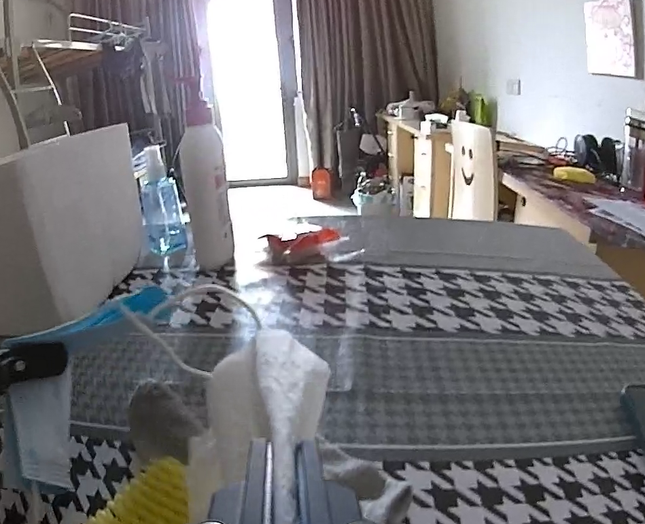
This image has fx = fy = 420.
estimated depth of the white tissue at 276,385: 0.137 m.
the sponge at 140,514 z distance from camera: 0.139 m.
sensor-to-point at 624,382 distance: 0.239 m.
